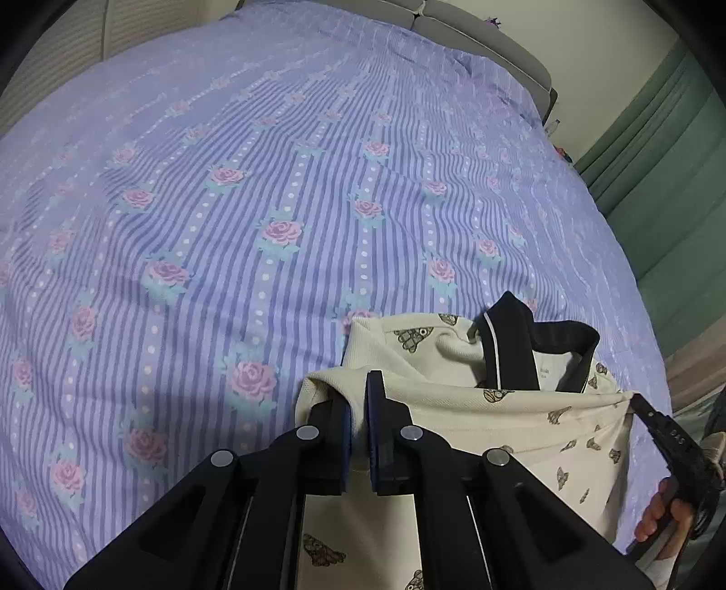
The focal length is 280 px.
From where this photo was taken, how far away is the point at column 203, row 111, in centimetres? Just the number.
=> 18
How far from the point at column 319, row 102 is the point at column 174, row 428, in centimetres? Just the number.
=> 30
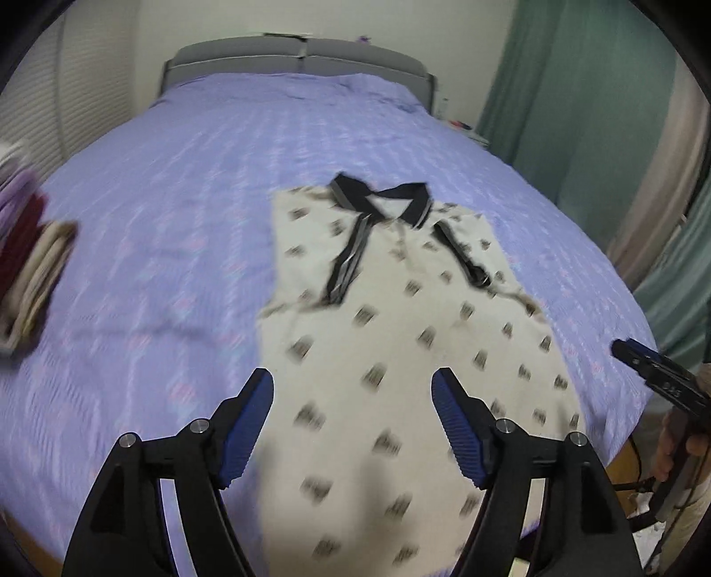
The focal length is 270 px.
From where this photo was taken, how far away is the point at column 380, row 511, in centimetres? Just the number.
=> 16
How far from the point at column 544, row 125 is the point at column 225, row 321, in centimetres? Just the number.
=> 201
